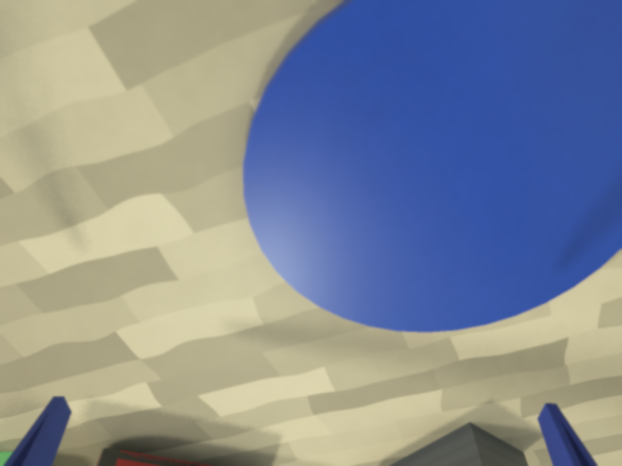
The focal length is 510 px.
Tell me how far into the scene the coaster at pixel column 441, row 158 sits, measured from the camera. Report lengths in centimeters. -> In this image, the depth of the coaster at pixel column 441, row 158 is roughly 10.5 cm.
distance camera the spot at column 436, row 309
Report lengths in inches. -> Seen from the camera, the spot at column 436, row 309 lies at a depth of 5.2 in.
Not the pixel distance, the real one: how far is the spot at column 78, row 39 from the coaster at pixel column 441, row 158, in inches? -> A straight line from the spot at column 78, row 39 to the coaster at pixel column 441, row 158 would be 2.9 in long.
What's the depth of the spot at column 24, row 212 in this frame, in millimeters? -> The distance between the lens and the spot at column 24, row 212 is 118 mm.
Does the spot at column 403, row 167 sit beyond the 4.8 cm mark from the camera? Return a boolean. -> true
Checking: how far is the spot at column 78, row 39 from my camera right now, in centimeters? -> In camera coordinates, the spot at column 78, row 39 has a depth of 9.4 cm.
